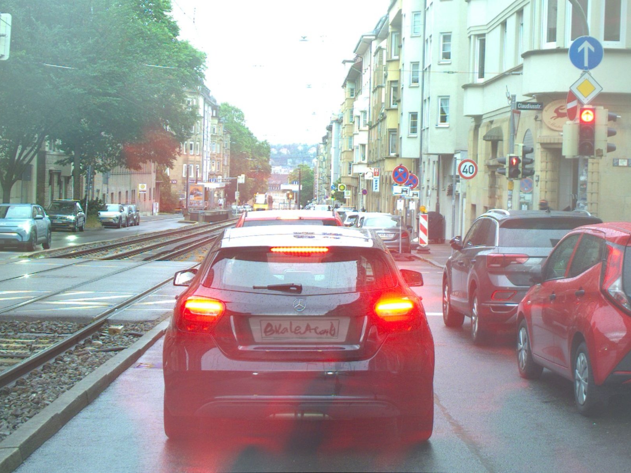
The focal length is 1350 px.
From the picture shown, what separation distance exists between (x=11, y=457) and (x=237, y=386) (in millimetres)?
1447

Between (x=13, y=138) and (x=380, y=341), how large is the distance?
53352mm

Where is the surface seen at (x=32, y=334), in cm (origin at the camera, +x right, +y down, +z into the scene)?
(-359, 123, 1712)

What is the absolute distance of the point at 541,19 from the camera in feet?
131

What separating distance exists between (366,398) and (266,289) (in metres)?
0.93

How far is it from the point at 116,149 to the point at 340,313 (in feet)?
237

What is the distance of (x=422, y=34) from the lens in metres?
73.4

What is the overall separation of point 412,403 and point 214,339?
51.0 inches

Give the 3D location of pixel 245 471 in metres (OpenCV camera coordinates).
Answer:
(-0.43, 1.42, 8.24)

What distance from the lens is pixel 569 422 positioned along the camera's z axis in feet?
32.7

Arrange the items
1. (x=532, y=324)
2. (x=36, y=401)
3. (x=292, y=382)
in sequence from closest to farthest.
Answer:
(x=292, y=382) → (x=36, y=401) → (x=532, y=324)

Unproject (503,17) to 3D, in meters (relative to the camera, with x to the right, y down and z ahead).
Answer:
(6.60, -7.63, 47.41)

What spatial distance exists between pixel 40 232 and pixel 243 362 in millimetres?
36915

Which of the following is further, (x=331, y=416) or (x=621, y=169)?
(x=621, y=169)

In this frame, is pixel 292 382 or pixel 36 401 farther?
pixel 36 401

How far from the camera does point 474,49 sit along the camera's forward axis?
57.4 meters

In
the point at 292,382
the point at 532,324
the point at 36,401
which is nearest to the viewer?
the point at 292,382

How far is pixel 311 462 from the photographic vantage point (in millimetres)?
8398

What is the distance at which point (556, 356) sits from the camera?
1145 centimetres

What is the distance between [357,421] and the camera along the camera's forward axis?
8.34 metres

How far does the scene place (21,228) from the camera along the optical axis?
44.1 m

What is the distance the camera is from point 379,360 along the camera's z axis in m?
8.43

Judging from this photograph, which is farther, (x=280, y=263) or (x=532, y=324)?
(x=532, y=324)
